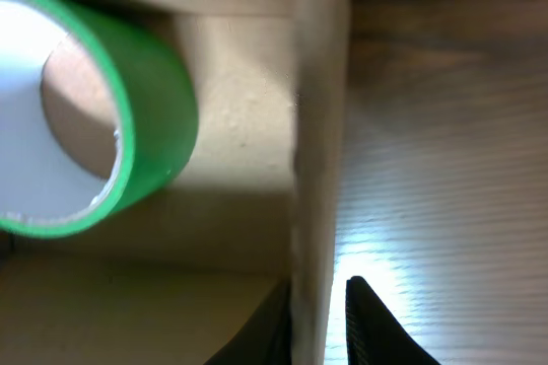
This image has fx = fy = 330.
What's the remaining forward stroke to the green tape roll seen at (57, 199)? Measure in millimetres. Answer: 52
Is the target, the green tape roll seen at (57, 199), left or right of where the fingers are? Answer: left
